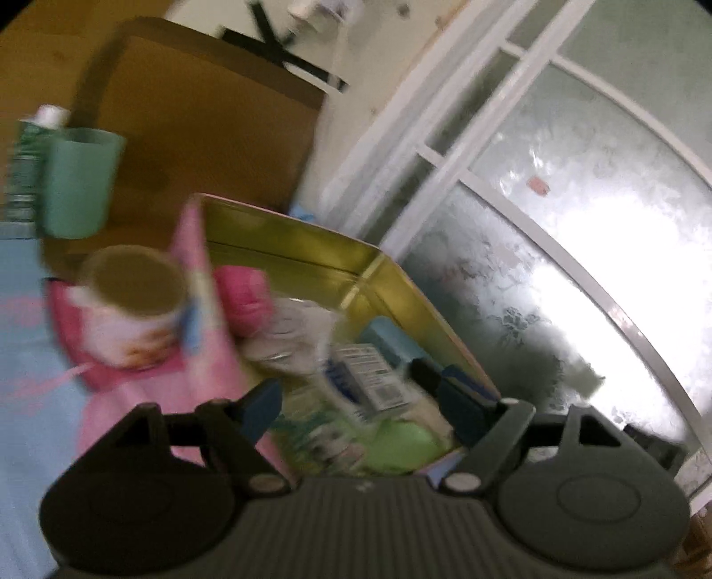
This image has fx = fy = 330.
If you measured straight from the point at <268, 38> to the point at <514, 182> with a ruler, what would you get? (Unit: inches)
About 15.5 in, straight-line.
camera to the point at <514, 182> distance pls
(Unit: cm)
About 42.0 cm.
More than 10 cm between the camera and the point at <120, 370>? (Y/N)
Y.
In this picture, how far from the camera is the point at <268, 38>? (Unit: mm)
The point at <268, 38> sits about 298 mm away.
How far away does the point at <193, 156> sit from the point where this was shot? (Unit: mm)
Depth: 341 mm.
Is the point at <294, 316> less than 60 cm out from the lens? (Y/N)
Y.
